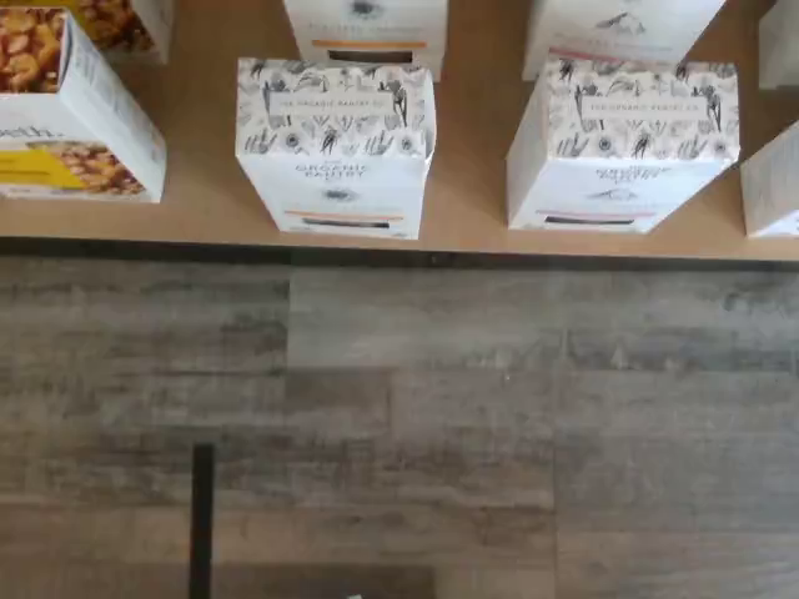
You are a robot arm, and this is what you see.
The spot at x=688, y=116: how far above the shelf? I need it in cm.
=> 18.7 cm
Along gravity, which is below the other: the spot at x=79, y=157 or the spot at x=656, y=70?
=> the spot at x=79, y=157
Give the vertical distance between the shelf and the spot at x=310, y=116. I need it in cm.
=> 18.7 cm
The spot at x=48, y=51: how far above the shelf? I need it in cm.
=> 20.0 cm
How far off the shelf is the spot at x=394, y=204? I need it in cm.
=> 9.7 cm
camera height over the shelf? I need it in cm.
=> 63.1 cm
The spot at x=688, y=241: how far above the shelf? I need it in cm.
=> 0.0 cm
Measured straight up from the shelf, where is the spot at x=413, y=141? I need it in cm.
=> 18.6 cm
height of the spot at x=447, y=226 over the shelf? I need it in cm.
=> 0.0 cm
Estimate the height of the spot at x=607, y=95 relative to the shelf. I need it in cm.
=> 18.6 cm
